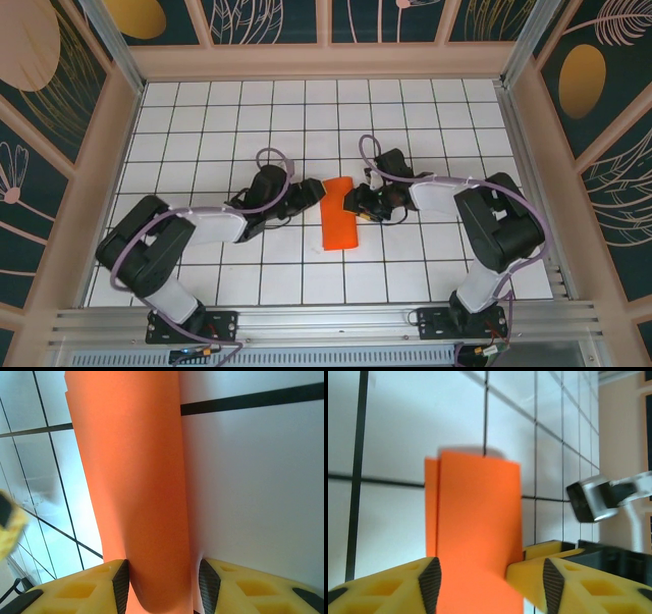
Operator: What's the camera depth reading for the paper at (475,522)? (in mm) Return JSON.
Robot: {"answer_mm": 153}
Operator: For this image, is the camera closer to pixel (608,468) or not, when compared with pixel (360,501)? Return JSON.
Robot: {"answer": false}
Operator: How much distance separates the camera from pixel (346,453)? (in mm) Return JSON.
Robot: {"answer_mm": 99}
Operator: Is pixel (598,551) at less than 300 mm from the camera? Return JSON.
Robot: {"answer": true}
